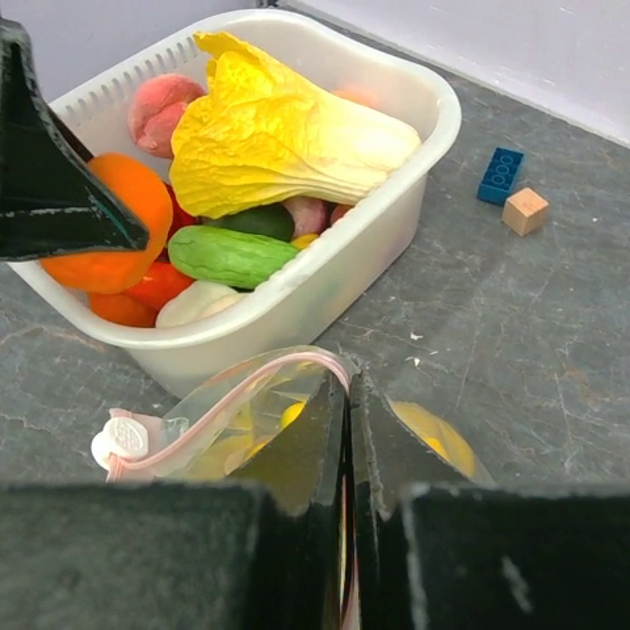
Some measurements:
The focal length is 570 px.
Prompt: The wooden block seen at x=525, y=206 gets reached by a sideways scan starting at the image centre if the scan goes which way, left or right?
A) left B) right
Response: B)

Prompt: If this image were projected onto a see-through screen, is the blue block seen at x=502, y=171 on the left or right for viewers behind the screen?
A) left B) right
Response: A)

